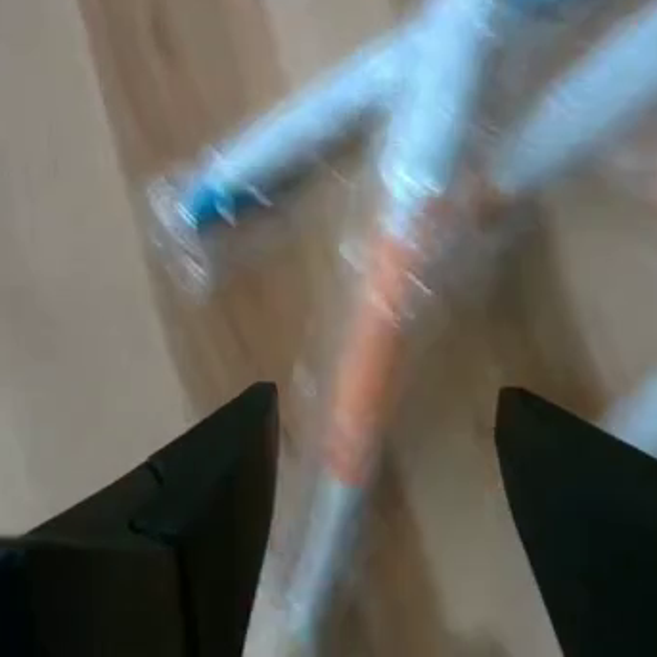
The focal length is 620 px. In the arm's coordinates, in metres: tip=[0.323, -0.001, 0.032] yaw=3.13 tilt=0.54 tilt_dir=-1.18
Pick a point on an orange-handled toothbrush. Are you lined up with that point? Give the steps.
Orange-handled toothbrush: pixel (361, 382)
Where the gripper would land: (408, 423)
Offset right in the picture ≈ -0.010 m
Offset up in the picture ≈ 0.008 m
Picture right, in the arm's axes = (cos(yaw), sin(yaw)) = (cos(3.13), sin(3.13)) = (-1.000, 0.012)
Picture up, in the arm's axes = (-sin(yaw), cos(yaw)) = (-0.012, -1.000)
Move = offset right × picture right + offset up × picture up = -0.010 × (-1.000, 0.012) + 0.008 × (-0.012, -1.000) = (0.010, -0.008) m
Goal = tip + move = (0.323, -0.001) + (0.010, -0.008) = (0.333, -0.009) m
Length of the move = √(0.010² + (-0.008)²) = 0.013 m
Lined up (within 0.02 m)? 0.013 < 0.02, so yes
